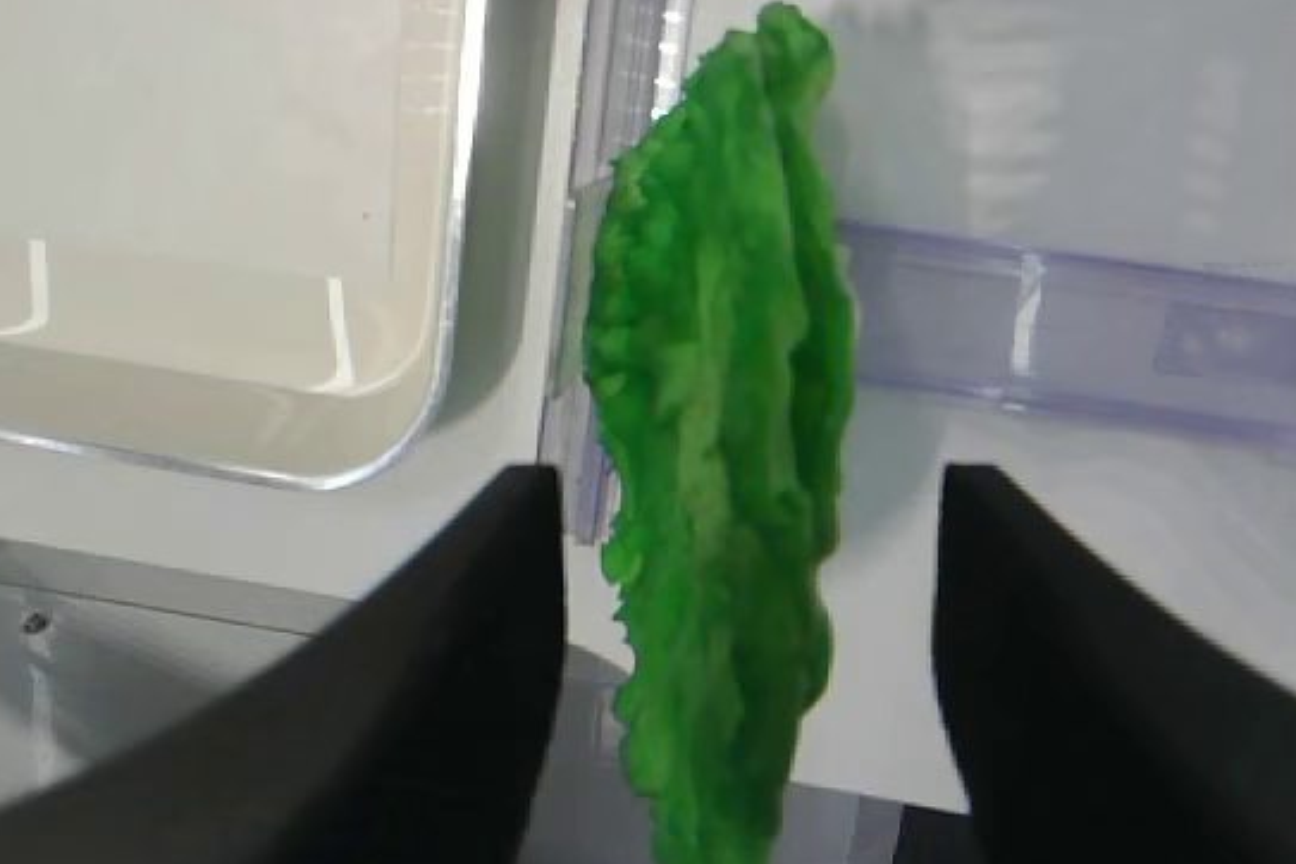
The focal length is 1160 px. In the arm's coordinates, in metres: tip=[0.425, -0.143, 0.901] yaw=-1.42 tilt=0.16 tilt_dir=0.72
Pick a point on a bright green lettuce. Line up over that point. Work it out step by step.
Bright green lettuce: at (707, 461)
Where the gripper would land: (770, 423)
Offset right in the image ≈ -0.009 m
Offset up in the image ≈ -0.007 m
Image right, in the arm's axes = (cos(yaw), sin(yaw)) = (cos(-1.42), sin(-1.42)) = (0.150, -0.989)
Image up, in the arm's axes = (-sin(yaw), cos(yaw)) = (0.989, 0.150)
Move = offset right · image right + offset up · image up = -0.009 · (0.150, -0.989) + (-0.007) · (0.989, 0.150) = (-0.008, 0.008) m
New position = tip + move = (0.425, -0.143) + (-0.008, 0.008) = (0.417, -0.135) m
Distance to move = √((-0.008)² + 0.008²) = 0.011 m
Lined up to begin with (within 0.02 m)? 0.011 < 0.02, so yes
